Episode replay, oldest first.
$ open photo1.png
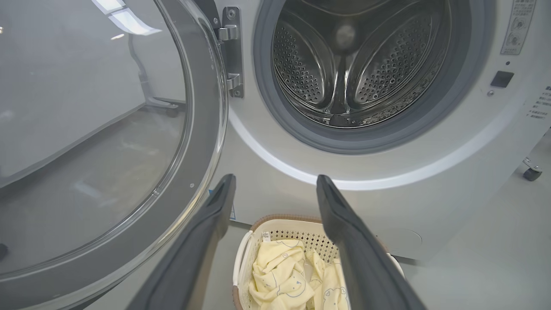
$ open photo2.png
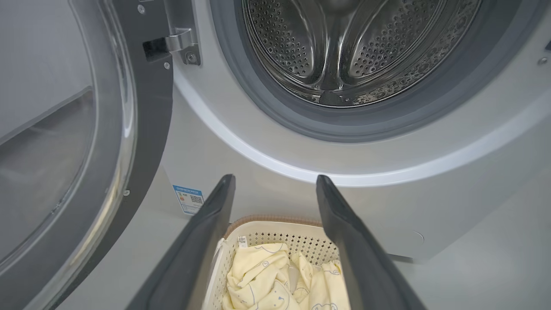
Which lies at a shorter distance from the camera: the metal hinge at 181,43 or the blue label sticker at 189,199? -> the metal hinge
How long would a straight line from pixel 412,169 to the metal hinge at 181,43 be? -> 35.0 cm
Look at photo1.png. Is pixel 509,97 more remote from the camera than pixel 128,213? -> yes
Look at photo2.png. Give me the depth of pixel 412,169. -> 31.6 cm
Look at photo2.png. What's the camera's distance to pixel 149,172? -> 25.0 cm
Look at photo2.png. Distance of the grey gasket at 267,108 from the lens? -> 29.5 cm
